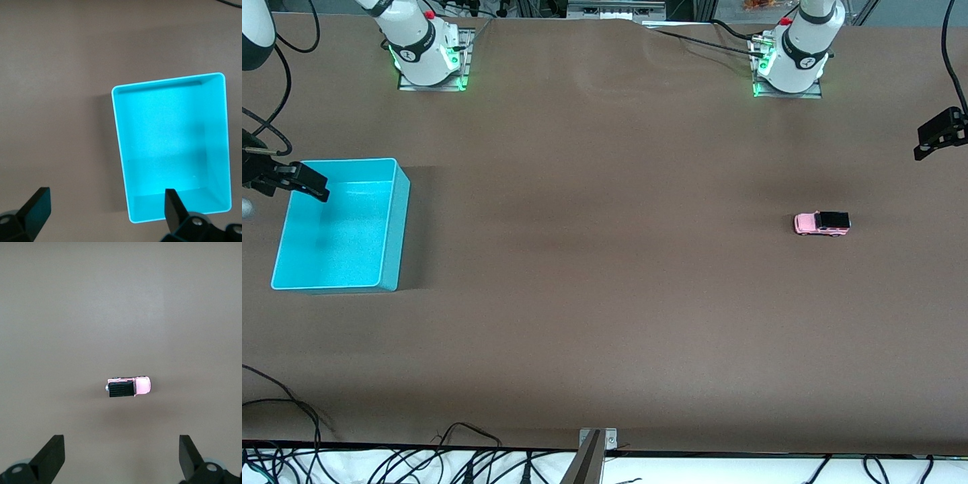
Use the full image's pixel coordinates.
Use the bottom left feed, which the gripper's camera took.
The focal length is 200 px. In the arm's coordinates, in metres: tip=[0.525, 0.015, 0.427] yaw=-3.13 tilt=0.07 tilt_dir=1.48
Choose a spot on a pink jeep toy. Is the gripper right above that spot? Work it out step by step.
Pink jeep toy: at (129, 387)
Spot straight below the gripper: (132, 363)
Offset right in the image ~ -0.009 m
Offset up in the image ~ -0.063 m
Image right, in the arm's axes = (cos(yaw), sin(yaw)) = (cos(-3.13), sin(-3.13)) = (-1.000, -0.012)
Image up, in the arm's axes = (-sin(yaw), cos(yaw)) = (0.012, -1.000)
Move = offset right * image right + offset up * image up = -0.009 * (-1.000, -0.012) + (-0.063) * (0.012, -1.000) = (0.008, 0.063) m
Goal = tip + move = (0.525, 0.015) + (0.008, 0.063) = (0.533, 0.078) m
Length of the move = sqrt(0.008**2 + 0.063**2) = 0.064 m
Lined up (within 0.02 m)? 0.064 >= 0.02, so no
